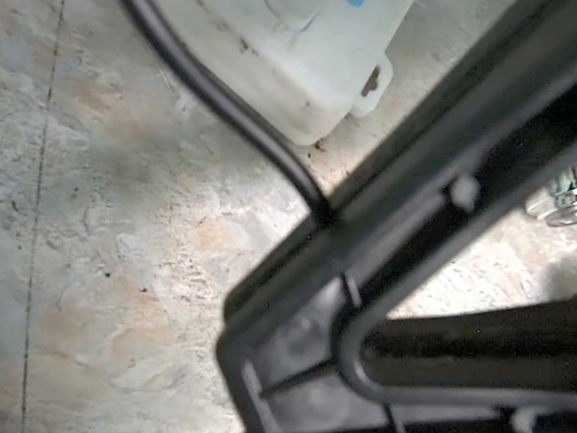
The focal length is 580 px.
i need the depth for the spot at (223,8)
Roughly is fine. Answer: 7 in
Depth of the white power strip near (285,44) from the viewer? Roughly is fine. Answer: 7 in
Please report the distance between the lens and the spot at (36,159). Roughly is fine. Answer: 7 in
What's the camera depth reading for the spot at (29,197)? Roughly is fine. Answer: 6 in
What is the depth value of the spot at (23,116)? Roughly is fine. Answer: 7 in
